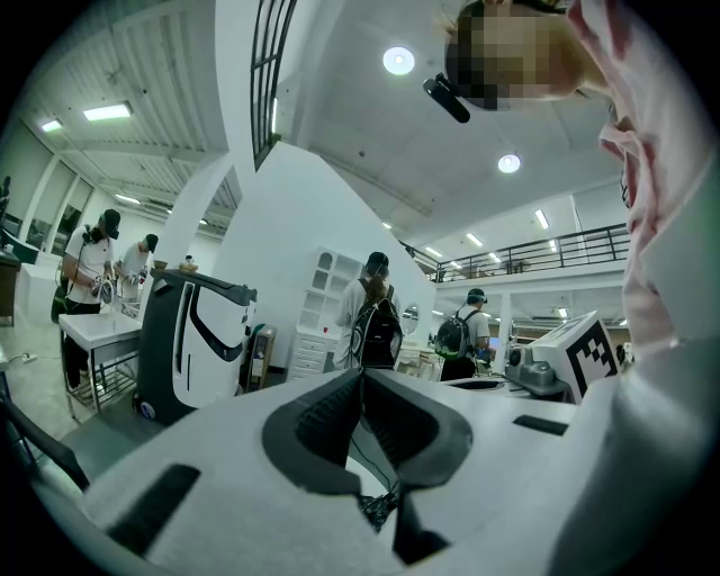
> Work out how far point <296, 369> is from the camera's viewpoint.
From the viewpoint of this photo, point <296, 369> is 171.5 cm away.
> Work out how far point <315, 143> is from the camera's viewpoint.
From the viewpoint of this photo, point <315, 143> is 463.6 cm away.
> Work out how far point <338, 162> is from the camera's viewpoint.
From the viewpoint of this photo, point <338, 162> is 522.7 cm away.
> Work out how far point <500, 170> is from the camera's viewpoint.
From the viewpoint of this photo, point <500, 170> is 357.3 cm away.
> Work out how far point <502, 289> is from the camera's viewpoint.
From the viewpoint of this photo, point <502, 289> is 359.2 cm away.
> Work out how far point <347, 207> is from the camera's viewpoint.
From the viewpoint of this photo, point <347, 207> is 270.1 cm away.
